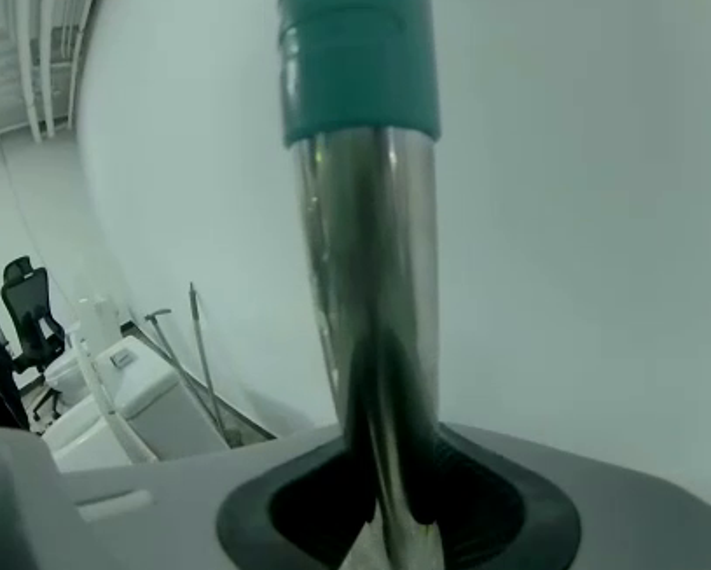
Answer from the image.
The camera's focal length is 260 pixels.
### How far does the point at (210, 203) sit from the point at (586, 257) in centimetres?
65.8 cm

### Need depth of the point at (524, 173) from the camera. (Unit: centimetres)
20.3 cm

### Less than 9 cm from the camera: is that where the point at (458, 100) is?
no

